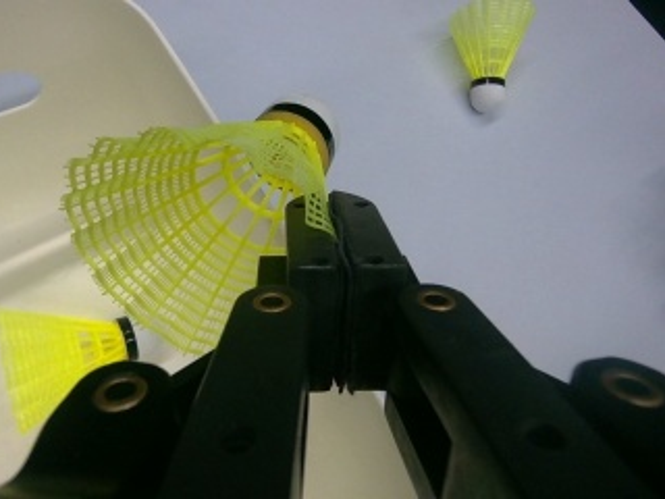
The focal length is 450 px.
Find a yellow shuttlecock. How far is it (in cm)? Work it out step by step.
Pixel: (489, 23)
Edge pixels: (454, 38), (511, 58)
Size in the image = sqrt((511 - 454)**2 + (58 - 38)**2) = 60 px
Real size ~ 4.8 cm
Depth = focal length * real size / size in the image = 450 * 4.8 / 60 = 36.0 cm
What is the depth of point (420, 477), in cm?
7.3
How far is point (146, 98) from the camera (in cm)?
22.5
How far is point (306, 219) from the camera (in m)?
0.108
